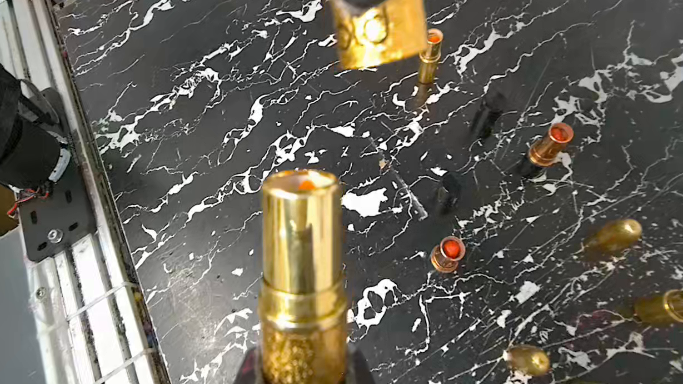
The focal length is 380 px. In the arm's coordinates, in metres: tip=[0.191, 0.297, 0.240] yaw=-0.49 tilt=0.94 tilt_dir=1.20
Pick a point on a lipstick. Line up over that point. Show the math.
Lipstick: pixel (299, 243)
Going straight down, the gripper lands at: (311, 366)
Offset right in the image ≈ 0.004 m
Offset up in the image ≈ 0.019 m
Image right, in the arm's axes = (cos(yaw), sin(yaw)) = (cos(-0.49), sin(-0.49)) = (0.882, -0.471)
Image up, in the arm's axes = (-sin(yaw), cos(yaw)) = (0.471, 0.882)
Move = offset right × image right + offset up × image up = 0.004 × (0.882, -0.471) + 0.019 × (0.471, 0.882) = (0.012, 0.015) m
Target = tip + move = (0.191, 0.297) + (0.012, 0.015) = (0.203, 0.312) m
Length of the move = √(0.012² + 0.015²) = 0.019 m
Lined up before moving (within 0.02 m)? 0.019 < 0.02, so yes
